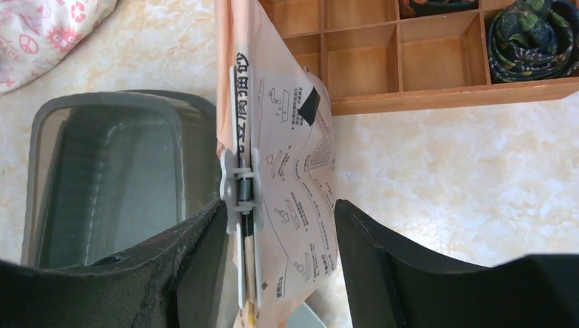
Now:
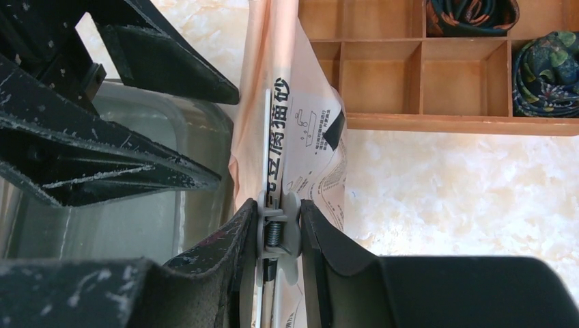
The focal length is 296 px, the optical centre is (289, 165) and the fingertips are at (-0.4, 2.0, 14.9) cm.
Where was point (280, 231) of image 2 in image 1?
[250, 187]
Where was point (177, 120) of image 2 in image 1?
[173, 119]
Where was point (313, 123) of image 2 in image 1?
[286, 100]
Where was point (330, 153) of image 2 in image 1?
[308, 128]
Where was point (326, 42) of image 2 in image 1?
[307, 35]
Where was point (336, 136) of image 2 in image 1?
[311, 112]
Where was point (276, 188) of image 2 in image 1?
[244, 149]
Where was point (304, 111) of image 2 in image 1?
[276, 89]
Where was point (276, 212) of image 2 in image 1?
[245, 170]
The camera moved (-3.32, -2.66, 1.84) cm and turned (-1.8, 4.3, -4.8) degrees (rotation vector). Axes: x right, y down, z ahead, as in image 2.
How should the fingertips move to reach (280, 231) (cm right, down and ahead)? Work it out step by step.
Match in image 1: (250, 187)
Lens distortion: small
With the camera's turn undone = (250, 187) rotated by (1.8, -4.3, 4.8) degrees = (226, 174)
Disparity in y = 174 - 231 = -57 px
Pixels from centre = 174 - 165 = 9 px
Depth = (focal length * move down - pixels from centre * move ahead) / disparity = (296 * (-2.66) - 9 * 1.84) / (-57) = (-787.36 - 16.56) / (-57) = -803.92 / (-57) = 14.1 cm
Right of the camera = (x - centre x) * depth / focal length = (280 - 289) * 14.1 / 296 = -0.4 cm
Down from the camera = (y - centre y) * depth / focal length = (231 - 165) * 14.1 / 296 = 3.1 cm
Offset = (right, down, depth) - fingertips = (-0.4, 3.1, 14.1) - (-0.4, 2.0, 14.9) = (0.0, 1.1, -0.8) cm
Between the fingers? yes
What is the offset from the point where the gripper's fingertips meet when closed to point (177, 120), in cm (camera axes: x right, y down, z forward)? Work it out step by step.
Match in image 1: (173, 119)
Lens distortion: small
With the camera's turn undone = (173, 119) rotated by (1.8, -4.3, 4.8) degrees = (151, 97)
Disparity in x = 151 - 177 = -26 px
Pixels from centre = 151 - 289 = -138 px
Depth = (focal length * move right - pixels from centre * move ahead) / disparity = (296 * (-3.32) - (-138) * 1.84) / (-26) = (-982.72 - (-253.92)) / (-26) = -728.8 / (-26) = 28.0 cm
Right of the camera = (x - centre x) * depth / focal length = (177 - 289) * 28.0 / 296 = -10.6 cm
Down from the camera = (y - centre y) * depth / focal length = (120 - 165) * 28.0 / 296 = -4.3 cm
Offset = (right, down, depth) - fingertips = (-10.6, -4.3, 28.0) - (-0.4, 2.0, 14.9) = (-10.2, -6.3, 13.1) cm
Between the fingers? no
